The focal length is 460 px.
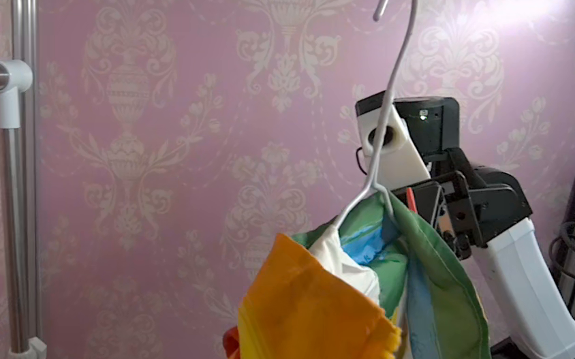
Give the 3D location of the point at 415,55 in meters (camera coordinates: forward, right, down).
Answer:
(0.847, 0.206, -0.192)

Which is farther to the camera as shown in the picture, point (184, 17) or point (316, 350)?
point (184, 17)

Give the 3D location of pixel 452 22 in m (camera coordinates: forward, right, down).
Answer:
(0.841, 0.259, -0.239)

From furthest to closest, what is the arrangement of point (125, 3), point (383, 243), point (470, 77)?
point (470, 77)
point (125, 3)
point (383, 243)

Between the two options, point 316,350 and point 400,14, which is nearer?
point 316,350

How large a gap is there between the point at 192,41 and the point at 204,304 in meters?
0.477

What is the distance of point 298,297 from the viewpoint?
0.664ft

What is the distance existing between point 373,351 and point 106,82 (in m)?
0.780

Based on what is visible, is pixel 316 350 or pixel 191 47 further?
pixel 191 47

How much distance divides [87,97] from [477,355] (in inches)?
29.11

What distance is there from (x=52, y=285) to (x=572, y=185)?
0.997m

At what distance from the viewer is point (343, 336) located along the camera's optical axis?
0.585 ft

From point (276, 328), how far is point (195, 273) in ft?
2.395

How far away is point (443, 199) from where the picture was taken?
1.400 feet

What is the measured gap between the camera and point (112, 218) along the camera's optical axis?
0.864 meters

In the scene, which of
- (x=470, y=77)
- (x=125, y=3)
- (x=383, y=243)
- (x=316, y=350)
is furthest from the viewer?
(x=470, y=77)

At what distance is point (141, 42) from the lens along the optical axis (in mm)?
811

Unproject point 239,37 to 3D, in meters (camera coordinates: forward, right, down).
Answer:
(0.822, -0.091, -0.230)

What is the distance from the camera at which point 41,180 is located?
841 millimetres

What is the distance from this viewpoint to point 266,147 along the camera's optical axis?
2.820 feet

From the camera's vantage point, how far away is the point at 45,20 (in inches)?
31.13

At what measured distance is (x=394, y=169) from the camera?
0.437 metres

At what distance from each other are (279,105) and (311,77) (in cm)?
7.0
